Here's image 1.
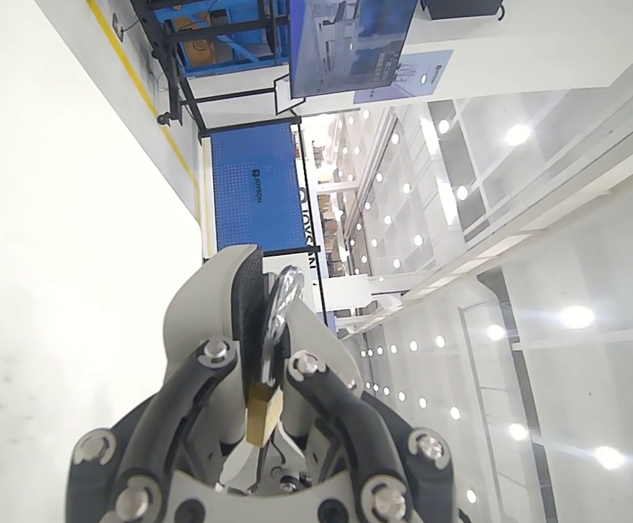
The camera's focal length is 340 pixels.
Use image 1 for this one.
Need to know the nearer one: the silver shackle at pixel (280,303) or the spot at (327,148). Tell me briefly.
The silver shackle at pixel (280,303) is in front.
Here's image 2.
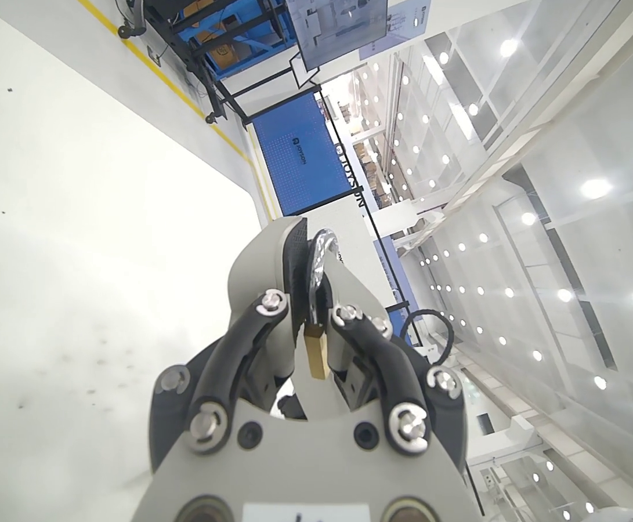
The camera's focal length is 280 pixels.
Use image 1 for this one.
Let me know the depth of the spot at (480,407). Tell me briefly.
That's 22.7 feet.
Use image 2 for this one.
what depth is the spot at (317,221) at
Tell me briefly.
It's roughly 10.6 feet from the lens.
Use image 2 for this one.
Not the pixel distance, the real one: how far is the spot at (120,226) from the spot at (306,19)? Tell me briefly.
It comes to 7.9 feet.
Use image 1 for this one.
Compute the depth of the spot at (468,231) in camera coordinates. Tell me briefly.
It's 22.2 feet away.
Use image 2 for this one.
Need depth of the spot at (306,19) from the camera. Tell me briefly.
I'd estimate 6.3 feet.
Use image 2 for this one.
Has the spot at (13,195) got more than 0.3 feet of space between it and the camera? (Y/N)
Y.
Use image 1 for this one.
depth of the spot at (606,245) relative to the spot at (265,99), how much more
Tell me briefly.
7.1 feet farther.
